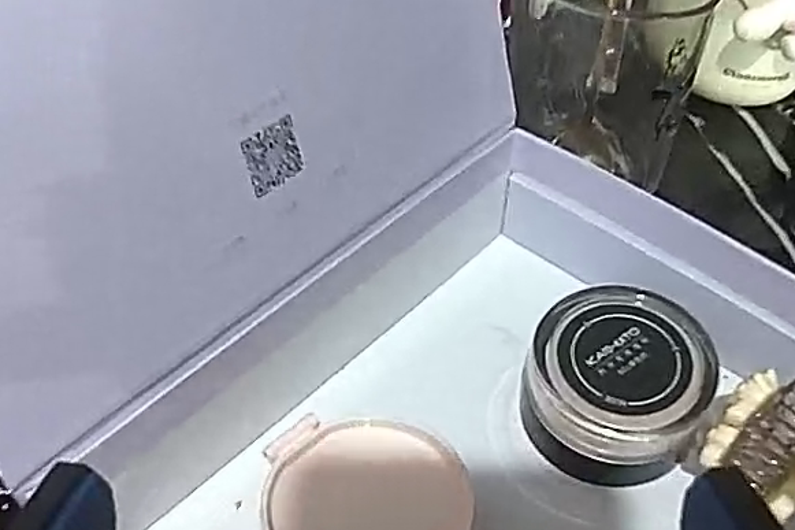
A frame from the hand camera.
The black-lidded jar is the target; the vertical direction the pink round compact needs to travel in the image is up.
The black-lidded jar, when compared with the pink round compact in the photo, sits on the right.
